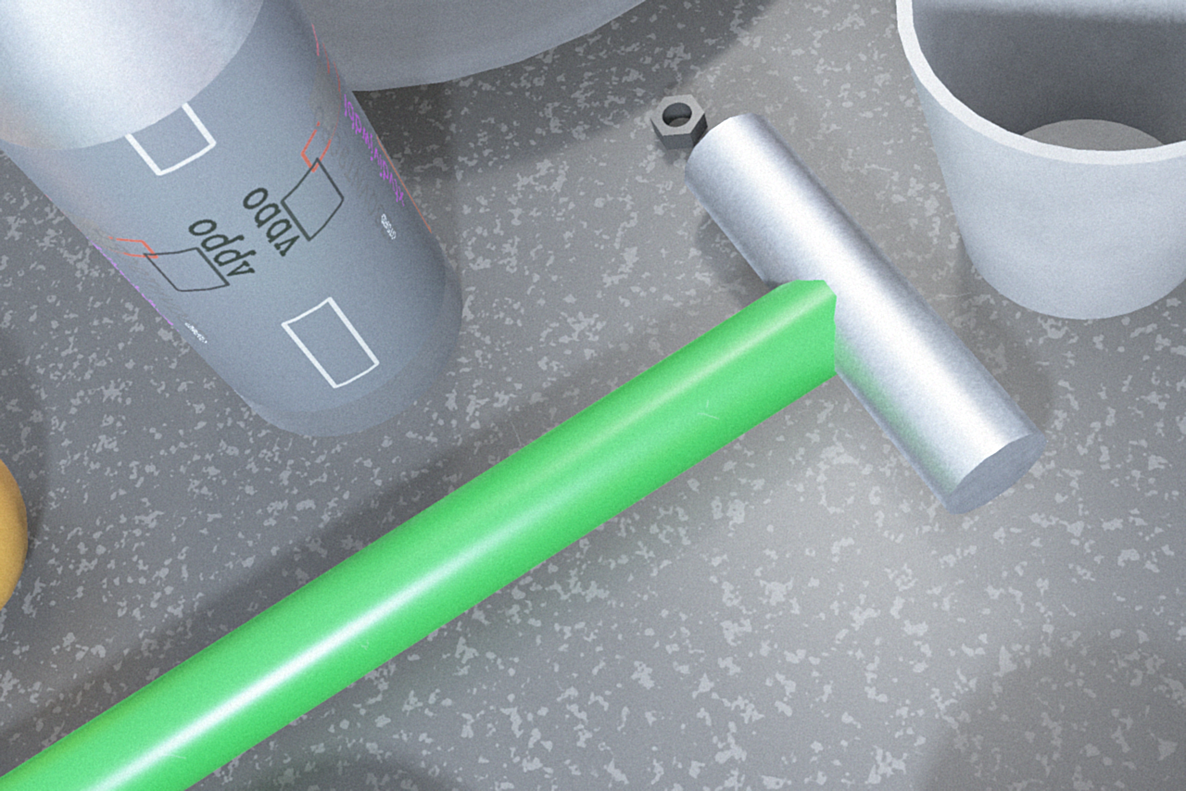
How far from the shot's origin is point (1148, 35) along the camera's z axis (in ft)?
1.117

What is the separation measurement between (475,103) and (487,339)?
79 millimetres

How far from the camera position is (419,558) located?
0.330 meters

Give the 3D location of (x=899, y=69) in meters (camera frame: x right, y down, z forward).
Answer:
(0.082, -0.087, 0.392)

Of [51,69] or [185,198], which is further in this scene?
[185,198]

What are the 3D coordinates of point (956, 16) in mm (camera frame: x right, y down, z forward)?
(81, -85, 327)

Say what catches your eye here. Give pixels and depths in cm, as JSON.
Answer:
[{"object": "hammer", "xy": [592, 472], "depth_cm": 33.2}]

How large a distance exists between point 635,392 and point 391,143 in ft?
0.420

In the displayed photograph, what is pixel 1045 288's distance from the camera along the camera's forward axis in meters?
0.336

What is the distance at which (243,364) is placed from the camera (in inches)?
13.63

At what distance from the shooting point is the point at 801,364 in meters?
0.336

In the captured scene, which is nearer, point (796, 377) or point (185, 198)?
point (185, 198)

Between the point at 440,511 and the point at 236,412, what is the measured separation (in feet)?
0.275

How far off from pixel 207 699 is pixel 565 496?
9.2 cm

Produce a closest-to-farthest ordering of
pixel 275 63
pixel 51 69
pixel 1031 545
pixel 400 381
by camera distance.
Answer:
pixel 51 69 → pixel 275 63 → pixel 1031 545 → pixel 400 381

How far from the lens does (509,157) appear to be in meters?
0.408

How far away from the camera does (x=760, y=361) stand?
0.335 m

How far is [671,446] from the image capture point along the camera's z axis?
33.4cm
